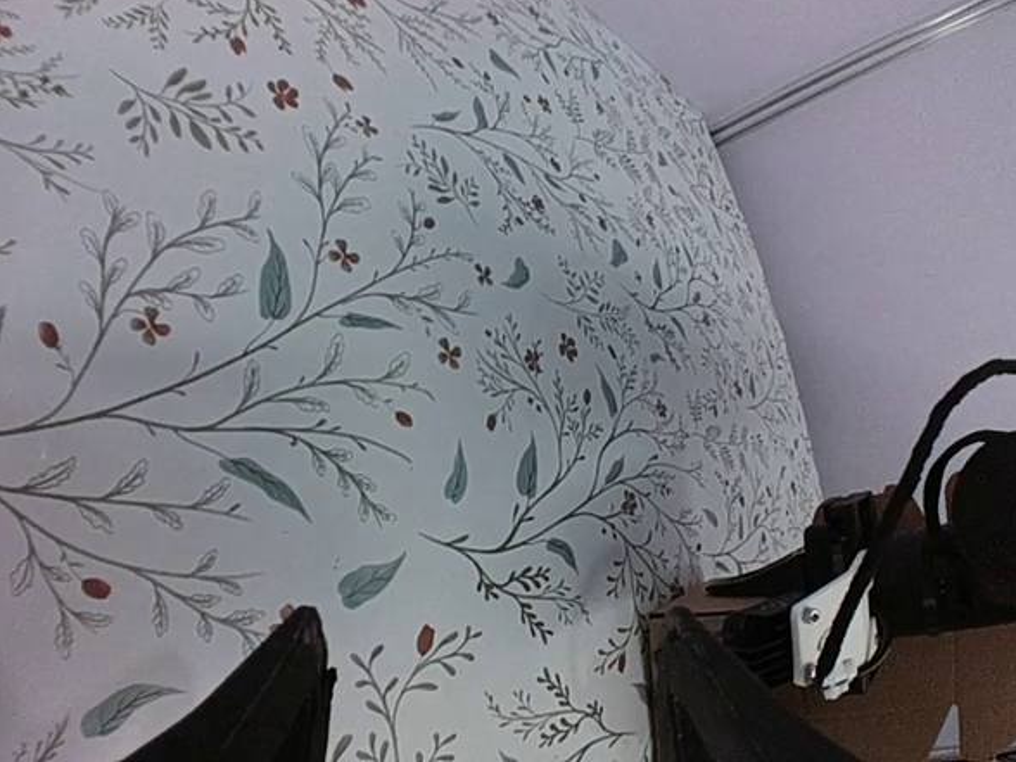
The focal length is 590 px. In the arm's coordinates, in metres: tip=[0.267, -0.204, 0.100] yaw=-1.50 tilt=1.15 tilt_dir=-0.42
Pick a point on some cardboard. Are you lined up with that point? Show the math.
Cardboard: at (928, 688)
Spot straight below the gripper: (252, 621)
Error right in the picture: about 0.282 m
Error up in the picture: about -0.057 m
Picture right, in the arm's axes = (cos(yaw), sin(yaw)) = (cos(-1.50), sin(-1.50)) = (0.071, -0.997)
Picture up, in the arm's axes = (-sin(yaw), cos(yaw)) = (0.997, 0.071)
Move = error right * picture right + error up * picture up = 0.282 * (0.071, -0.997) + (-0.057) * (0.997, 0.071) = (-0.037, -0.285) m
New position = tip + move = (0.267, -0.204) + (-0.037, -0.285) = (0.230, -0.489) m
Distance to move = sqrt((-0.037)^2 + (-0.285)^2) = 0.287 m
Lined up (within 0.02 m)? 0.287 >= 0.02, so no
